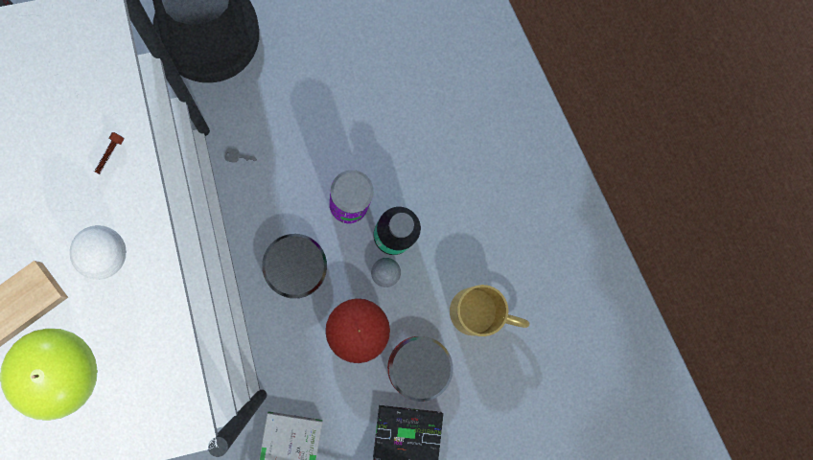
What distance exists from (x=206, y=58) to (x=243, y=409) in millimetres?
492

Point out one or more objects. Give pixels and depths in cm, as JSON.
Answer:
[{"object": "bottle", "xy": [397, 230], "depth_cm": 118.0}, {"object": "bolt", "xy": [109, 150], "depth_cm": 72.7}]

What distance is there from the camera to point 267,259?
4.125ft

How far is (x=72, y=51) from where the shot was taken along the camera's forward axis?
29.06 inches

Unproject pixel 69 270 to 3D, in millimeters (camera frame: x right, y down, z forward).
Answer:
(-253, 31, 721)

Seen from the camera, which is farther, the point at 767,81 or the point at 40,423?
the point at 767,81

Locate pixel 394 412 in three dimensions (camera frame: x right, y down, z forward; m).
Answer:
(-0.016, 0.240, 1.261)

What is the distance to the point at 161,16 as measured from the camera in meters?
1.170

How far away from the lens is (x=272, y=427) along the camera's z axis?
124.1cm

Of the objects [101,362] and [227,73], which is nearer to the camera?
[101,362]

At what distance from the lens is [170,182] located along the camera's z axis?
91.5 centimetres

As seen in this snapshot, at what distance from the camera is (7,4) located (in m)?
1.175

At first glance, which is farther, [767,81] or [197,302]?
[767,81]

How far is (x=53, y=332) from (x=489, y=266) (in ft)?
2.424

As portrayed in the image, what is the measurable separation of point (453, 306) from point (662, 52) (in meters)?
1.267

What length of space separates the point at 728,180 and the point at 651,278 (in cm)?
30.1

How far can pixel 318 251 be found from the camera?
1.264m

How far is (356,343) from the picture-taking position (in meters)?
1.216
